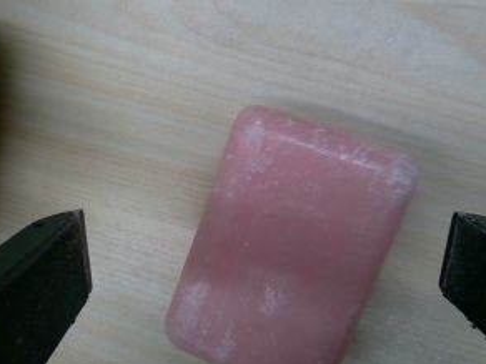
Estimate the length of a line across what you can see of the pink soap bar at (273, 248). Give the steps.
Actual size ≈ 4.9 cm
Edges: (202, 222), (372, 284)
Size in the image = √((372 − 202)² + (284 − 222)²) = 181 px
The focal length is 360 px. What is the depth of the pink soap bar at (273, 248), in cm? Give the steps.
Depth = focal length × actual size / size in the image = 360 × 4.9 / 181 = 9.7 cm
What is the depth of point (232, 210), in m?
0.099
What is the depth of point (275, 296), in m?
0.099
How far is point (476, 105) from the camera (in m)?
0.114
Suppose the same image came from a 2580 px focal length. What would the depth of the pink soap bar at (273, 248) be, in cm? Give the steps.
Depth = focal length × actual size / size in the image = 2580 × 4.9 / 181 = 69.8 cm
